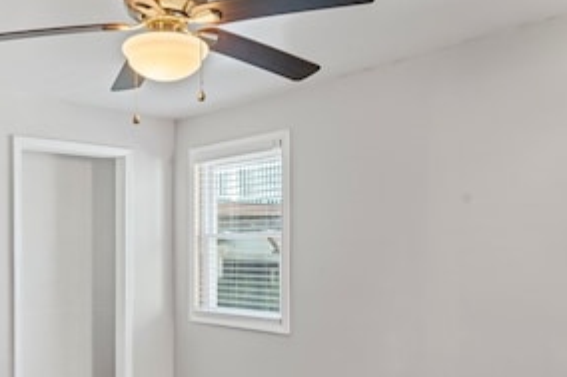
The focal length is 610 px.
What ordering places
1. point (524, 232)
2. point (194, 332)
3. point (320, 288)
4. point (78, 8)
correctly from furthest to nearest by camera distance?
point (194, 332) → point (320, 288) → point (524, 232) → point (78, 8)

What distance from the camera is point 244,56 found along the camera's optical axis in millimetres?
2497

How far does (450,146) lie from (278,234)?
128 centimetres

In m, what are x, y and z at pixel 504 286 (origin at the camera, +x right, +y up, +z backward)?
(1.05, -0.50, -3.24)

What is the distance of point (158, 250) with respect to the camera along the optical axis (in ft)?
15.6

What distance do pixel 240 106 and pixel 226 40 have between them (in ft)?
7.15

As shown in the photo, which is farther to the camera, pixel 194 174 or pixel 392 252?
pixel 194 174

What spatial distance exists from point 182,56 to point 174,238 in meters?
2.97

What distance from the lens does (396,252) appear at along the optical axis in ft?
11.9

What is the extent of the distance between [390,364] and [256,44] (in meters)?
2.05

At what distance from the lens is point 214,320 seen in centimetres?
451

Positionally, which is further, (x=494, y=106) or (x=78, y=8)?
(x=494, y=106)

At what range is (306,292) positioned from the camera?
4.00 m

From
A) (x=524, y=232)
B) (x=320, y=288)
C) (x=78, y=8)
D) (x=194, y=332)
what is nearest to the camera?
(x=78, y=8)

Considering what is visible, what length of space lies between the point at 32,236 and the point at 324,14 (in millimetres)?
2867

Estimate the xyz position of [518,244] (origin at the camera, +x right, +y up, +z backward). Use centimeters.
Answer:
(109, -29, -322)

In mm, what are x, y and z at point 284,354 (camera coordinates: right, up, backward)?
(2, -1110, -4059)

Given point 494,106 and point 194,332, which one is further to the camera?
point 194,332

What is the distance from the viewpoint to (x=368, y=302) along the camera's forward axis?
371 cm

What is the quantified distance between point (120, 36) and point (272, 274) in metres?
1.98

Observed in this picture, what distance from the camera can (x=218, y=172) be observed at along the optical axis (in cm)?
479

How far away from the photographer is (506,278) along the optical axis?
323cm

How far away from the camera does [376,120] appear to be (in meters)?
3.79
